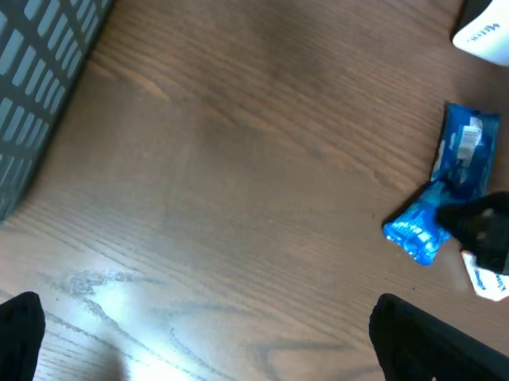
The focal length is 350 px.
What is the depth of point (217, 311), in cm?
36.7
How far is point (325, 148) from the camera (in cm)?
38.2
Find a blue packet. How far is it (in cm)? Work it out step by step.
Location: (460, 175)
Edge pixels: (410, 255), (484, 114)
Apparent span = sqrt((484 - 410)^2 + (255 - 114)^2) = 159 px
Physical span ≈ 18.1 cm
Distance from the camera = focal length * physical span / apparent span = 350 * 18.1 / 159 = 39.8 cm
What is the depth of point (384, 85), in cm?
38.9
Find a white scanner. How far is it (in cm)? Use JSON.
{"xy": [497, 35], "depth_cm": 36.0}
